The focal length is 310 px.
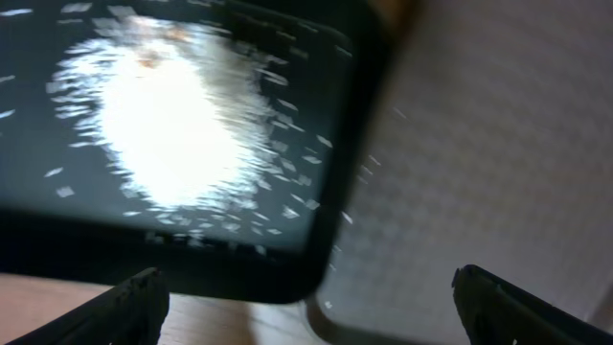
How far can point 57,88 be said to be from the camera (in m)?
0.184

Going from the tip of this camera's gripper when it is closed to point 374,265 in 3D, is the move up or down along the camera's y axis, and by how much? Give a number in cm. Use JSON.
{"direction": "down", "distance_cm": 4.0}

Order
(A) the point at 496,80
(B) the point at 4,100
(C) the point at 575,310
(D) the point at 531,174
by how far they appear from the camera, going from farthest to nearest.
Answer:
(C) the point at 575,310 → (D) the point at 531,174 → (A) the point at 496,80 → (B) the point at 4,100

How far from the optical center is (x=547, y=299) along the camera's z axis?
28.3 cm

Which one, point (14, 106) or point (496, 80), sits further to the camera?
point (496, 80)

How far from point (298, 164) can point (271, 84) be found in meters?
0.056

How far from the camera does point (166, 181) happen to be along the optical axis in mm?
206

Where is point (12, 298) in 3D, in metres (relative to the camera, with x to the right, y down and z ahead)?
(-0.207, 0.087, 0.215)

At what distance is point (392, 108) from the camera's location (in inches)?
8.51

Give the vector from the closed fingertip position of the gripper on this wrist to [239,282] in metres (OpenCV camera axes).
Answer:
(-0.045, 0.039, 0.111)

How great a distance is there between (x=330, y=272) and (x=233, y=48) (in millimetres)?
176

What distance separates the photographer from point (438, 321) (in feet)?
0.891

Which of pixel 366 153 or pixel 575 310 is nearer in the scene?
pixel 366 153

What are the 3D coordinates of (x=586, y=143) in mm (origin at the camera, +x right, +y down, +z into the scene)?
(222, -24, 247)

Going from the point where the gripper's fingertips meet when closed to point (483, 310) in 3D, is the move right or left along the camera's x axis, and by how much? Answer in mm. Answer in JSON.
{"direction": "right", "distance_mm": 45}

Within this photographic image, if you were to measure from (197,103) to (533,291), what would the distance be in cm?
32.4

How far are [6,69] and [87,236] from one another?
11.0cm

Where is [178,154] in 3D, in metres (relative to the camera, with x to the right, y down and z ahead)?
(-0.085, -0.012, 0.202)

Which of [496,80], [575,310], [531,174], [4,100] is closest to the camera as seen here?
[4,100]

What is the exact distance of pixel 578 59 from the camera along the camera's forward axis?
8.94 inches

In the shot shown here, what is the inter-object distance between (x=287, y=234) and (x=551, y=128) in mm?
219

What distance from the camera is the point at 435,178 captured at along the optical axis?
0.772ft

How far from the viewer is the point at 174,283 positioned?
0.191 meters

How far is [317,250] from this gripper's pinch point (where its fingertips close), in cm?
13.0

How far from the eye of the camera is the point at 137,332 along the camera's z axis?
84mm

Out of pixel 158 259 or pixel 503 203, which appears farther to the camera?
pixel 503 203
